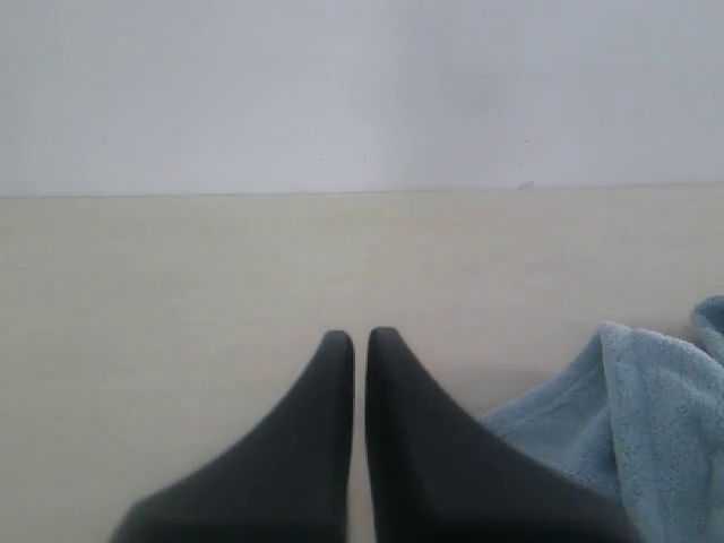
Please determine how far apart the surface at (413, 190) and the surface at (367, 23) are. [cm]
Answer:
around 21.4 cm
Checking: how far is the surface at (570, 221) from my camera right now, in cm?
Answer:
around 66.0 cm
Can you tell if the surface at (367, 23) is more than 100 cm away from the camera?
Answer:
no
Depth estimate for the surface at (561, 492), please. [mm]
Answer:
around 59 mm
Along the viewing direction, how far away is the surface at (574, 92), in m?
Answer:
around 0.684 m
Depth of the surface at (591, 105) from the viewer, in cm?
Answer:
around 69.8 cm
